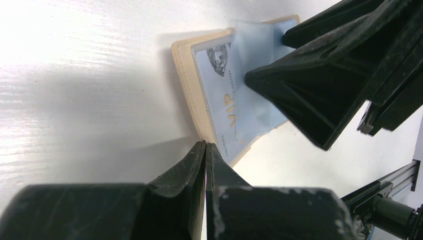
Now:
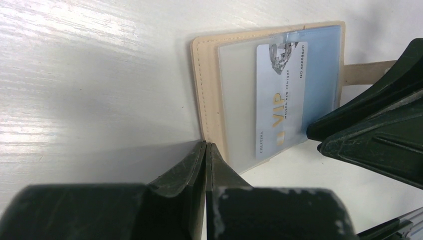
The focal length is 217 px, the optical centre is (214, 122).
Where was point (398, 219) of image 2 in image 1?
[379, 182]
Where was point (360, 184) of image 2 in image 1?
[336, 152]
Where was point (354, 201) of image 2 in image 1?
[332, 168]
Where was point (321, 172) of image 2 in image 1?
[295, 144]
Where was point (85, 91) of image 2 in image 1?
[41, 87]
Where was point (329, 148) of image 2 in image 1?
moved
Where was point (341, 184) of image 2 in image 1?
[316, 153]
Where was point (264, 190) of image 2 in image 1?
on the gripper
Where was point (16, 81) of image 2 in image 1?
out of view
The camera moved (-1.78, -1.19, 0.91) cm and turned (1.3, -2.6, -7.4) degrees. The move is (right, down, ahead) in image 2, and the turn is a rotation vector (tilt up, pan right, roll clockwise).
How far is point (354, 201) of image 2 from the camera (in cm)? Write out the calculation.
In image 1: (332, 168)
Lens distortion: small
Corrected for the turn = (332, 168) rotated by (-1.3, 2.6, 7.4) degrees = (338, 190)
Parallax in x = 338 - 354 = -16 px
Pixels from centre = 338 - 214 = 124 px
Depth = (focal length * move right - pixels from centre * move ahead) / parallax = (217 * (-1.78) - 124 * 0.91) / (-16) = (-386.26 - 112.84) / (-16) = -499.1 / (-16) = 31.2 cm
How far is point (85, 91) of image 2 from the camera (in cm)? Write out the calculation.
In image 1: (41, 87)
Lens distortion: small
Corrected for the turn = (41, 87) rotated by (-1.3, 2.6, 7.4) degrees = (63, 73)
Parallax in x = 63 - 85 = -22 px
Pixels from centre = 63 - 214 = -151 px
Depth = (focal length * move right - pixels from centre * move ahead) / parallax = (217 * (-1.78) - (-151) * 0.91) / (-22) = (-386.26 - (-137.41)) / (-22) = -248.85 / (-22) = 11.3 cm
